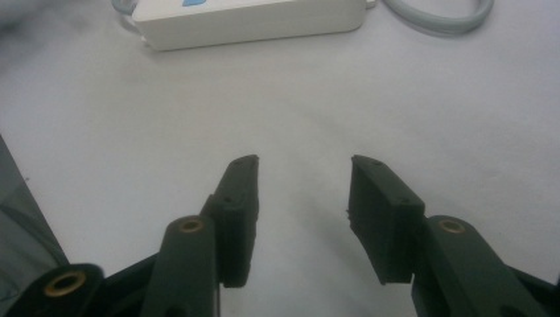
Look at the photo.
which is nearer, point <94, 190> or point <256, 42>
(a) point <256, 42>
(b) point <94, 190>
(b)
Is point <42, 23> out past 600 mm from the camera?
(a) No
(b) Yes
(a)
How far apart, point to point, are point <42, 23> and point <403, 204>?
(a) 821 mm
(b) 380 mm
(b)
Point <151, 87>: less than 80 mm from camera?
(a) Yes
(b) No
(b)
Work out how far point <247, 19> is from the camera's viewpoint.
(a) 193 mm
(b) 127 mm
(c) 295 mm
(d) 450 mm
(a)
Does the camera see point <403, 204> from a shorter distance than point <491, 25>?
(a) No
(b) Yes
(b)
